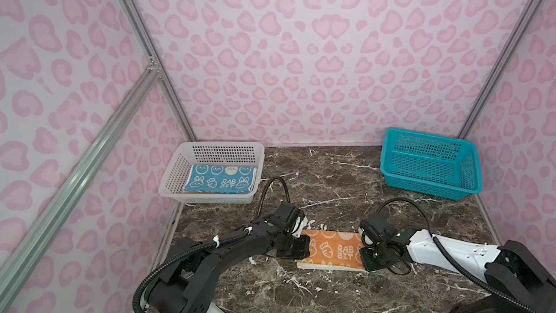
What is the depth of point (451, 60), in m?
0.97
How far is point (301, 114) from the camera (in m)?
1.15
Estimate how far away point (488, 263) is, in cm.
47.0
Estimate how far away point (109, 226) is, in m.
0.76
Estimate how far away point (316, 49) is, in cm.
94.9
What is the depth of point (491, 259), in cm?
47.4
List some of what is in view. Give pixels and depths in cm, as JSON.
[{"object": "teal patterned towel", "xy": [200, 177], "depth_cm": 107.1}, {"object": "white plastic basket", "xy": [222, 171], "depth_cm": 108.7}]
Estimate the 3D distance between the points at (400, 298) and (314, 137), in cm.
72.0
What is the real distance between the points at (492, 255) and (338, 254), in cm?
49.2
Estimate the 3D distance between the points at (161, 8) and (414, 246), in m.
0.98
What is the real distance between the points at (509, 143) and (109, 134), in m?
1.24
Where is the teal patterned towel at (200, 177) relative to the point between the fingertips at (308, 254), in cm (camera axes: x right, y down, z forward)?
-42.2, -23.9, 18.5
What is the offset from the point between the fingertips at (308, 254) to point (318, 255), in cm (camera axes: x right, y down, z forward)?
3.2, 0.6, 0.2
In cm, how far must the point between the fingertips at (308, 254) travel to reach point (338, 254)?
10.0
